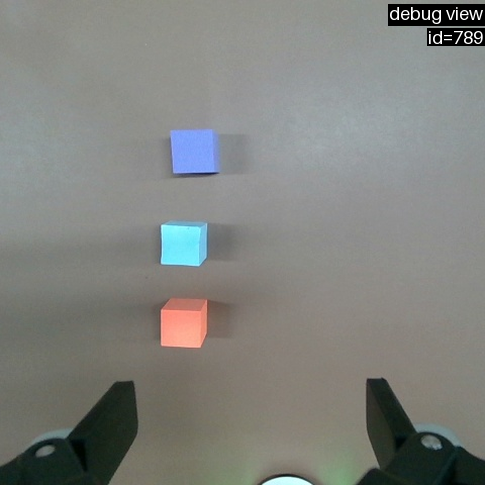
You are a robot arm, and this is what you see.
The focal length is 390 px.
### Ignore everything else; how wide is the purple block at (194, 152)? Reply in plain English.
Side to side, the width of the purple block at (194, 152) is about 6.7 centimeters.

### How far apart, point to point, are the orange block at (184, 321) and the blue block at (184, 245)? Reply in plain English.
As the crow flies, the orange block at (184, 321) to the blue block at (184, 245) is 12.2 centimeters.

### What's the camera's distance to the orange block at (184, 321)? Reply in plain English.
The orange block at (184, 321) sits 60.4 centimeters from the camera.

